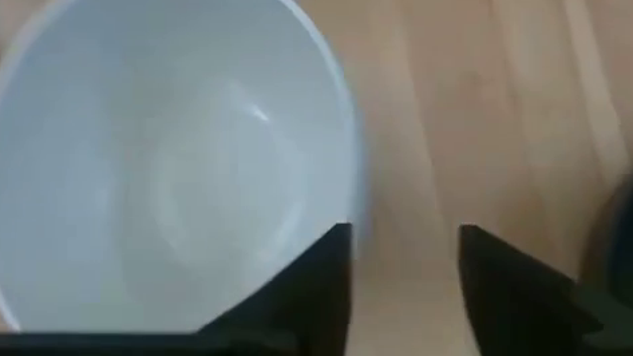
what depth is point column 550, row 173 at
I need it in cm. Roughly 20.6cm from the viewpoint.
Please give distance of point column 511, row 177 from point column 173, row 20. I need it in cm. That's roughly 17.4cm.
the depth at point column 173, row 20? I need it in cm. Its depth is about 19.0cm.
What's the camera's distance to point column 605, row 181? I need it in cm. I'd say 20.0cm.
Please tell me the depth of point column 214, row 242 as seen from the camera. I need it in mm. About 225mm.
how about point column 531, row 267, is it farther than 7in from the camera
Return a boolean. false
